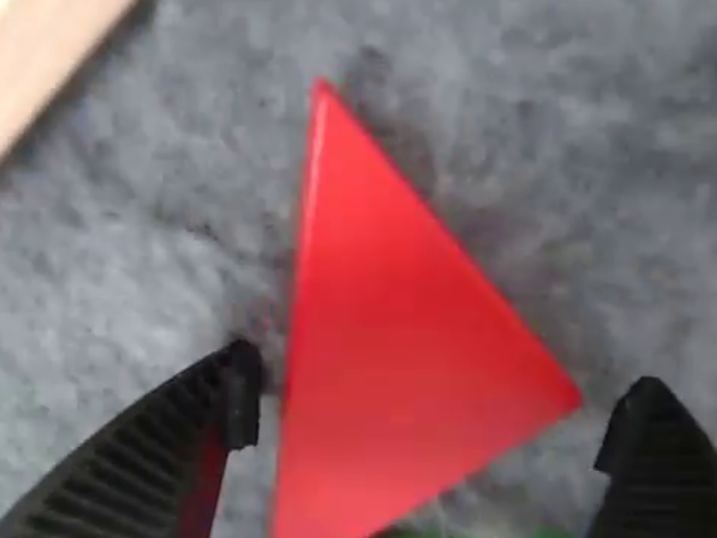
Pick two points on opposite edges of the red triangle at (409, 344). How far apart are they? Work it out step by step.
Physical span ≈ 4.2 cm
Endpoints: (289, 334), (552, 357)
Span in pixels = √((552 - 289)² + (357 - 334)²) = 264 px
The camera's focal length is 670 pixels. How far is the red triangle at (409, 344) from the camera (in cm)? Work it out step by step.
Depth = focal length × physical span / span in pixels = 670 × 4.2 / 264 = 10.7 cm
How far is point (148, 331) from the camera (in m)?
0.11
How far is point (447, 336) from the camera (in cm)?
10.6
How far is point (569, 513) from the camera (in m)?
0.13
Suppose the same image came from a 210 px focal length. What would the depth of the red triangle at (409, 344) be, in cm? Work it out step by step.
Depth = focal length × physical span / span in pixels = 210 × 4.2 / 264 = 3.3 cm
